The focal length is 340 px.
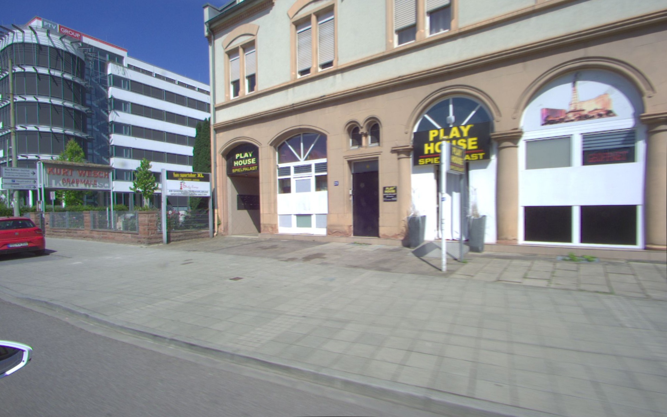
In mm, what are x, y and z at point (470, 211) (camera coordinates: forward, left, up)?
(9356, -3742, 94)

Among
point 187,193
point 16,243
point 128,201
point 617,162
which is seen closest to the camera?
point 617,162

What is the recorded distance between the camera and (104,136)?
47.2m

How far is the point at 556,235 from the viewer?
8.25 m

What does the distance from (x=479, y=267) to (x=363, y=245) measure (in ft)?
13.9

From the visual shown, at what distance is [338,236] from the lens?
11740mm

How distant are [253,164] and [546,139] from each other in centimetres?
1038

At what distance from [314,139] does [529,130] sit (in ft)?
22.1

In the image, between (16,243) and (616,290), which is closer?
(616,290)

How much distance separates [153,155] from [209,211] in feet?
140

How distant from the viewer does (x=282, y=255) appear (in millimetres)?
9530

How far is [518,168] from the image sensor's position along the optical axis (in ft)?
28.6

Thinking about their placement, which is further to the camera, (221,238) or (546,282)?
(221,238)

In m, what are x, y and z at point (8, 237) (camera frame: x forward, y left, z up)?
(11.56, 11.03, -0.74)

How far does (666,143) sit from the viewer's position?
684 centimetres

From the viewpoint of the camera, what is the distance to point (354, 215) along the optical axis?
11.6m

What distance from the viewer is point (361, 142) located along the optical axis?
452 inches

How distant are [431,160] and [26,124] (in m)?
48.5

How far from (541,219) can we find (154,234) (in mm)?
13765

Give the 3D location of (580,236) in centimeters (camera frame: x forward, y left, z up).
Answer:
(795, -575, -48)

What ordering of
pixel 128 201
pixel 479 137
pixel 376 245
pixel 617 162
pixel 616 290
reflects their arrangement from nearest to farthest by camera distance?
pixel 616 290
pixel 617 162
pixel 479 137
pixel 376 245
pixel 128 201

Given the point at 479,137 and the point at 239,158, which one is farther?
the point at 239,158

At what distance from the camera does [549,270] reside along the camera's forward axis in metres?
6.72
